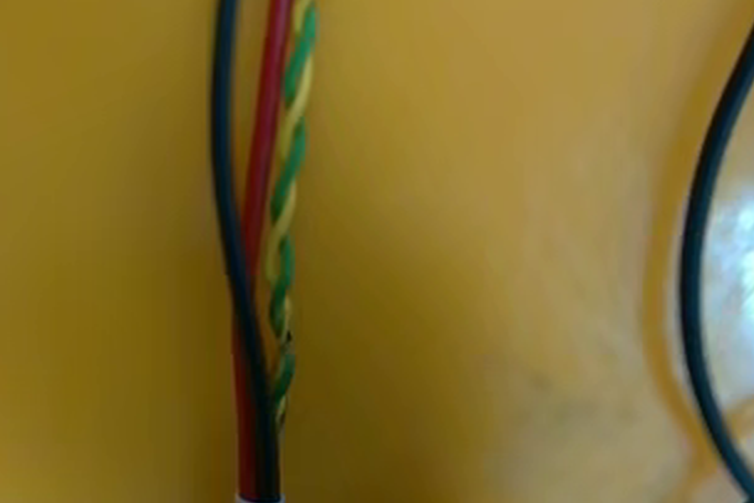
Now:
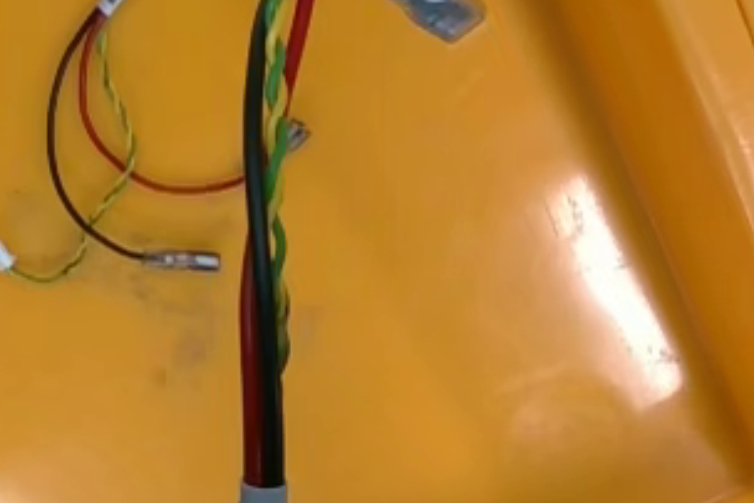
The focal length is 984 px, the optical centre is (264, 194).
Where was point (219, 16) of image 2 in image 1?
out of view
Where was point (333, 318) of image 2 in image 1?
out of view
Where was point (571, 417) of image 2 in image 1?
out of view
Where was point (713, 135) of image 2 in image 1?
out of view
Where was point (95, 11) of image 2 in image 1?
out of view
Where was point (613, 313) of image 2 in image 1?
out of view
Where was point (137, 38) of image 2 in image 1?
out of view
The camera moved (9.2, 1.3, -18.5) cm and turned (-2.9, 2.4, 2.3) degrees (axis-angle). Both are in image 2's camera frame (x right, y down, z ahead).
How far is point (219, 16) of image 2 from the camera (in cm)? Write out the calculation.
Same point in image 1: out of view, so can't triangulate
Depth ≈ 26.2 cm
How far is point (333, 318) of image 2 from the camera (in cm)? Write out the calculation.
Same point in image 1: out of view, so can't triangulate
Depth ≈ 29.2 cm
